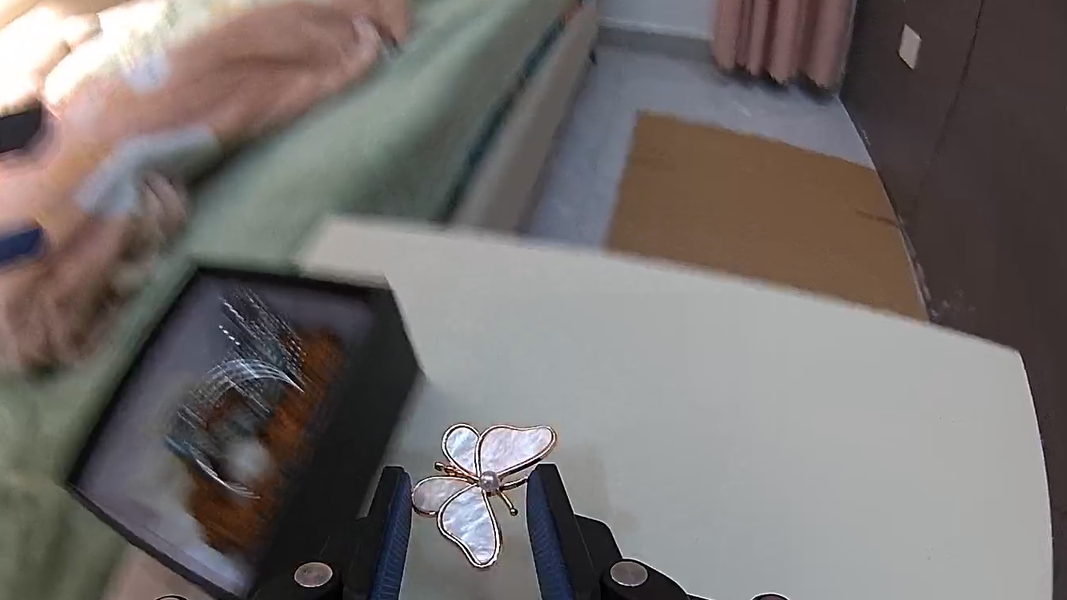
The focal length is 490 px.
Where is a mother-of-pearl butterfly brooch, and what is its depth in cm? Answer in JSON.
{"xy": [491, 462], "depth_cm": 14.3}
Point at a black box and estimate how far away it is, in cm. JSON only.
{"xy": [122, 476], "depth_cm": 17.5}
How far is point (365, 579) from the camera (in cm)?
7.7
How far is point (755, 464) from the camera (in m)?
0.172
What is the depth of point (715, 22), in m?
1.061
